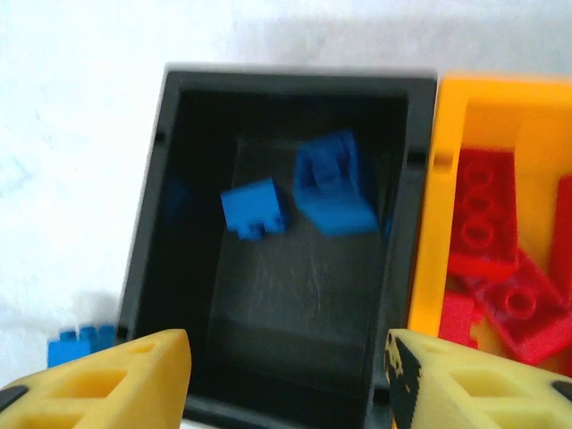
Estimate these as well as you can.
Question: Where is the orange bin located at (428, 223) left-right relative to the gripper fingers, and how far? No need to be exact.
Answer: Right by 52 millimetres

Question: The black bin located at (147, 232) is on the left or the right of the end effector?
Answer: Left

Question: Please tell me the depth of the black bin located at (147, 232) as seen from the camera. No need to be exact.
Answer: 158 millimetres

Question: Tool tip moves 110 millimetres along its heading. Still short of the orange bin located at (428, 223) afterwards?
Answer: No

Question: vertical offset, wrist-cam image, gripper line to the orange bin located at (428, 223)
No need to be exact.
Answer: Up by 13 millimetres

